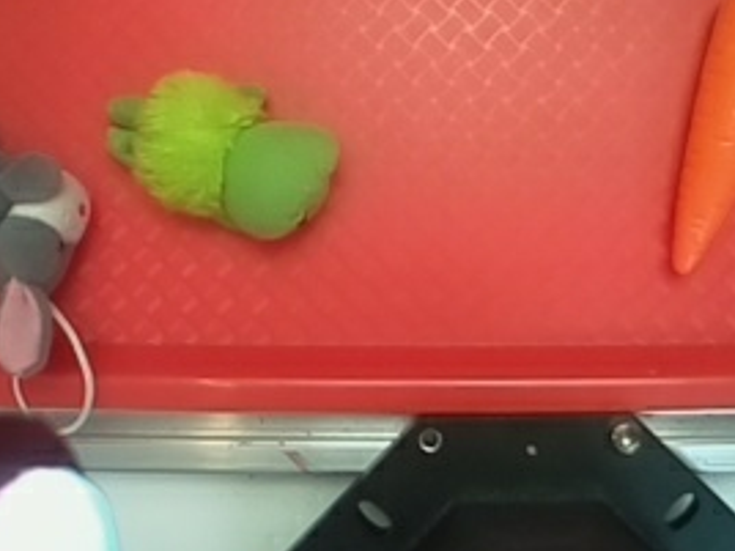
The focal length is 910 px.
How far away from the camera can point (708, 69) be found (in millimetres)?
269

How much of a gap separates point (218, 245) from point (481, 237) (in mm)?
84

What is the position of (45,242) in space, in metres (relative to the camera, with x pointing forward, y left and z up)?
(0.268, 0.093, 0.009)

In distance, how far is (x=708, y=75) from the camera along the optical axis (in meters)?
0.269

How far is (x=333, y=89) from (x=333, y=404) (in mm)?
99

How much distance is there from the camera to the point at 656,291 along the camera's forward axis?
0.288 meters

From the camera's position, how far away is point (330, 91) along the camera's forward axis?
11.47 inches

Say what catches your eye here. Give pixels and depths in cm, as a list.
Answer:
- red tray [440,349]: 29.3 cm

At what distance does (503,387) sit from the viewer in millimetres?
280

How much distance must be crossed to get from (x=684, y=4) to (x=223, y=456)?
21.0cm

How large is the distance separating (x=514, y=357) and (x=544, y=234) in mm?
40

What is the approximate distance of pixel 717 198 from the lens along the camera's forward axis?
27.0 centimetres

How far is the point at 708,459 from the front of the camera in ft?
0.946

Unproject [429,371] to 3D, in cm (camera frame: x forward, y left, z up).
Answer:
(28.5, -1.9, -3.0)

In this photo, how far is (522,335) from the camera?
29.2 centimetres
